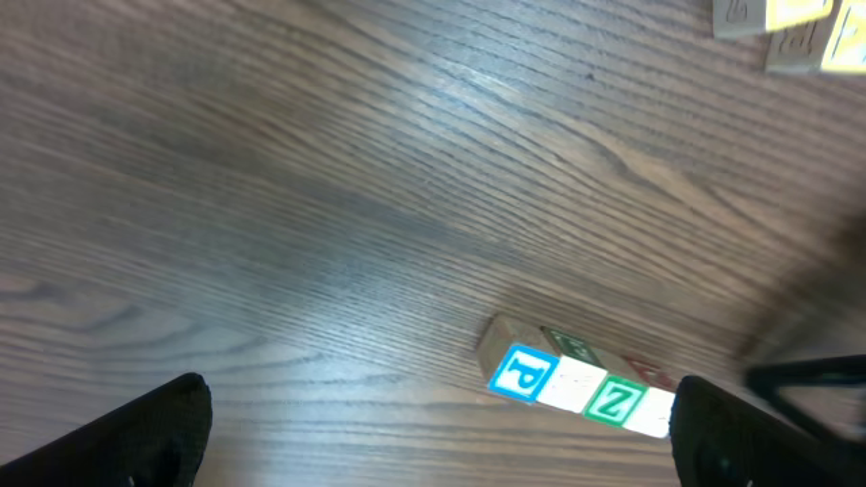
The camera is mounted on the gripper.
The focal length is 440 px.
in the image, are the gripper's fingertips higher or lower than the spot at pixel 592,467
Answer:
higher
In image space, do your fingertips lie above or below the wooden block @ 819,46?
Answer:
below
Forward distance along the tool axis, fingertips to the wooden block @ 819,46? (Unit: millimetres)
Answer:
139 mm
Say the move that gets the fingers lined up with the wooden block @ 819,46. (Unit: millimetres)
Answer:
168 mm right, 66 mm up
